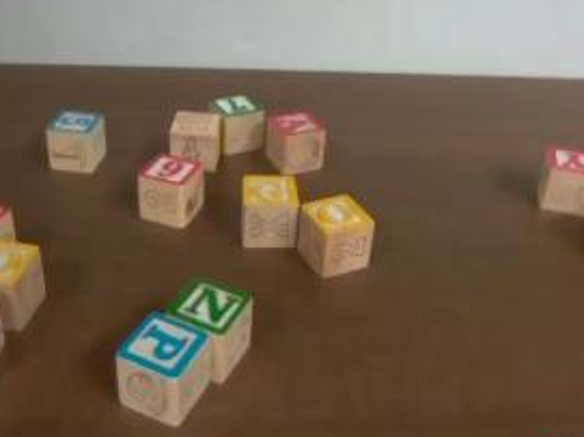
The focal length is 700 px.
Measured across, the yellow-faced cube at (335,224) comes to 4.4 cm.
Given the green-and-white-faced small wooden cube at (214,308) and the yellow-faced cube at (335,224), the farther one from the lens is the yellow-faced cube.
